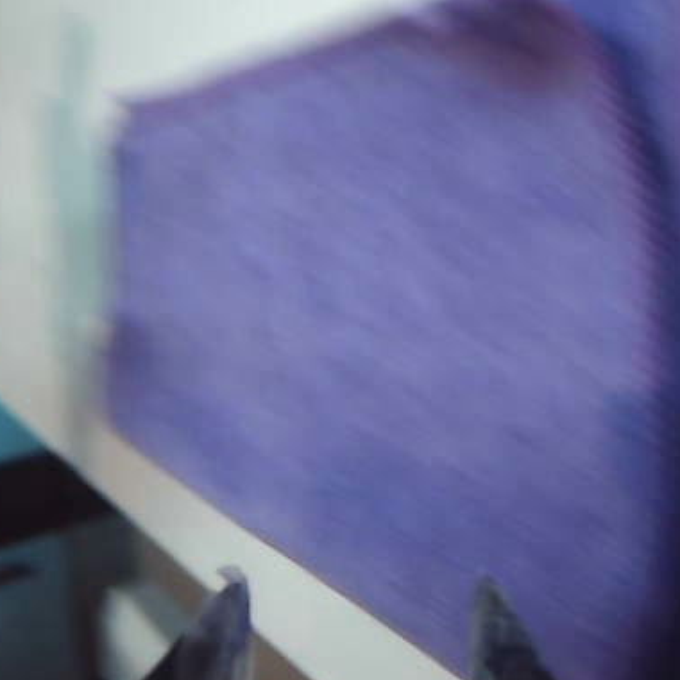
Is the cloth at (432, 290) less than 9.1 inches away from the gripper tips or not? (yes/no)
Yes
